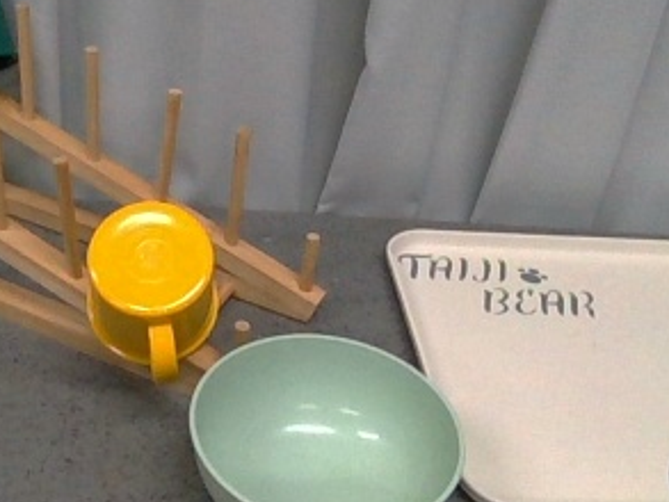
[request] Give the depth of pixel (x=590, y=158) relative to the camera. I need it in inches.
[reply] 29.2
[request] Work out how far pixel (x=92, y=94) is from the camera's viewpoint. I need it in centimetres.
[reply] 61.0
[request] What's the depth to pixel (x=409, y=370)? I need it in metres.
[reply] 0.497
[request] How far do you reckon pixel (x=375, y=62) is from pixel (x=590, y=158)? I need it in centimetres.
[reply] 19.3
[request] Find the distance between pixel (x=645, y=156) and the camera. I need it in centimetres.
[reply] 75.6
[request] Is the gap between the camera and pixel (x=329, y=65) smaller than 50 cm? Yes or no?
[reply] no
